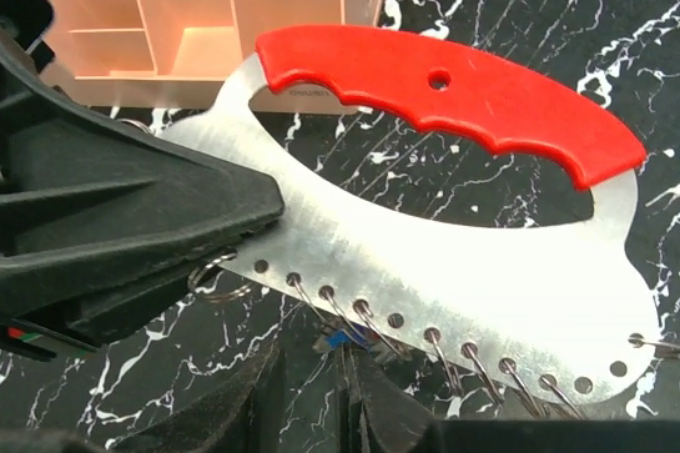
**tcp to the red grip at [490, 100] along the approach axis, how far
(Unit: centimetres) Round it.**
5 centimetres forward.

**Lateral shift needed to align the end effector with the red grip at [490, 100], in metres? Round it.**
Best guess: 0.05 metres to the right.

